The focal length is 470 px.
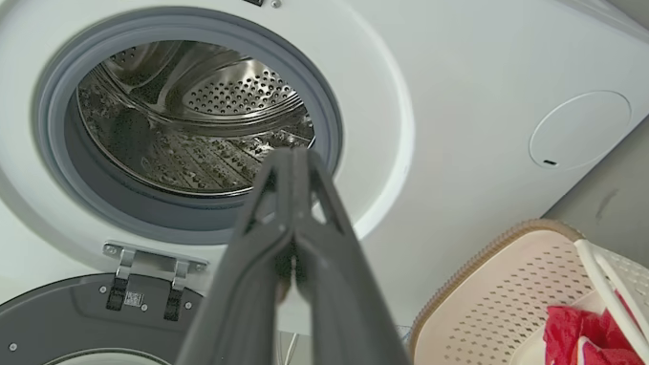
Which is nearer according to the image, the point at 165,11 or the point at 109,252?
the point at 165,11

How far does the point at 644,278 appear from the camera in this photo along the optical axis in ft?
1.55

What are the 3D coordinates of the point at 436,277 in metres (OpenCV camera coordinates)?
(0.160, 0.137, 0.718)

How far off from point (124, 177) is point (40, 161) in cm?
12.1

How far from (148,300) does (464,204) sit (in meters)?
0.43

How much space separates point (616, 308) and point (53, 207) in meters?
0.61

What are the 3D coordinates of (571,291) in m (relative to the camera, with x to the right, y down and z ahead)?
(0.291, 0.129, 0.596)

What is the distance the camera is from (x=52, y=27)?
409 mm

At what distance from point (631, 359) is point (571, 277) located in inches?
4.50

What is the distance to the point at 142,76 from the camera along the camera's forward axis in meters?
0.88

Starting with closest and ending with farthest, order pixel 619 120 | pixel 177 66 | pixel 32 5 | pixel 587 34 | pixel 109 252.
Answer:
pixel 32 5, pixel 587 34, pixel 619 120, pixel 109 252, pixel 177 66

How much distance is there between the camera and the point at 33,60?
1.416 ft

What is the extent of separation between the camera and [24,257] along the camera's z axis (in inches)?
24.10

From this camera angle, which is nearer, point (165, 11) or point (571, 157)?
point (165, 11)

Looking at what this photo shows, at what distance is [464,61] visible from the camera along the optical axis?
18.33 inches

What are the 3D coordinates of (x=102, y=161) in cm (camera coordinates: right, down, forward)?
(-29.5, -2.8, 60.5)

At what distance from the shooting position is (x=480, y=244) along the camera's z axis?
67.6 cm

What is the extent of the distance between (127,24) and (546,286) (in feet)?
1.80

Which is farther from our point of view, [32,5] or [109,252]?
[109,252]

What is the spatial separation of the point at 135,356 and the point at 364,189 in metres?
0.35

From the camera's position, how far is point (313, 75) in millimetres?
483

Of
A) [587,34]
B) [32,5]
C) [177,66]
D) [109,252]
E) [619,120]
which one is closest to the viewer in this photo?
[32,5]

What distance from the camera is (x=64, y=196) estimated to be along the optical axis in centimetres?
57.1
